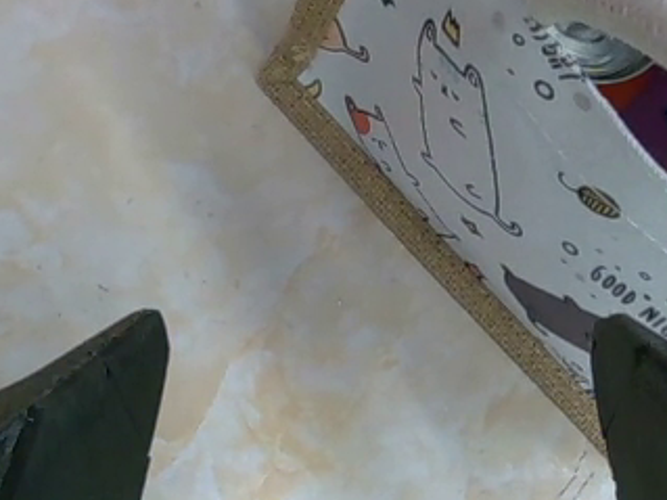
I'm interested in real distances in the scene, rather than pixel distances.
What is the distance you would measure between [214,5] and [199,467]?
0.17 metres

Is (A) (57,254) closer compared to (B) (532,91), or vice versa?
(B) (532,91)

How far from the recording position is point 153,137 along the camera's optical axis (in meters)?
0.30

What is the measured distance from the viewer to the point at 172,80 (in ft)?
0.99

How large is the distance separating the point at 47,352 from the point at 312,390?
92 mm

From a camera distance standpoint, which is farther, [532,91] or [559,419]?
[559,419]

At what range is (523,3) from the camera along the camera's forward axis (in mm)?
161

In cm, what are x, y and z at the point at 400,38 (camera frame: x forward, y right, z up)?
(21.0, 1.7, 5.5)

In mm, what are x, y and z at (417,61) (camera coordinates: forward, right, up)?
(210, 22, 49)

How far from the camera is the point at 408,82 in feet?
0.73

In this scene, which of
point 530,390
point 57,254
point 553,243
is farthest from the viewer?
point 530,390

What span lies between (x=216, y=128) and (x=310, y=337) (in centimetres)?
8.4

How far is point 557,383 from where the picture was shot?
299 millimetres

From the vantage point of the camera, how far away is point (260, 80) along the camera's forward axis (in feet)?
1.00

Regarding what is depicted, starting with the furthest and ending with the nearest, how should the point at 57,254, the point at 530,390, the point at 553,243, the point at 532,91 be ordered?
the point at 530,390 → the point at 57,254 → the point at 553,243 → the point at 532,91

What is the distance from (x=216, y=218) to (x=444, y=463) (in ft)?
0.41

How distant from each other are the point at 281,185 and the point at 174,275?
2.01 inches

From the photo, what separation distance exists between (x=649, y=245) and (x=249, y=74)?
178 mm

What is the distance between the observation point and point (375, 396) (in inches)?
11.94

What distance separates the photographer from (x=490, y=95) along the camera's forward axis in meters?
0.19

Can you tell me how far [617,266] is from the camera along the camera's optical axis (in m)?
0.19

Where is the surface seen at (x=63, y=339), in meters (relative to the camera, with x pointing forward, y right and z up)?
(0.283, -0.091, -0.030)

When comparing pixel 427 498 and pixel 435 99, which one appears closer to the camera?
pixel 435 99
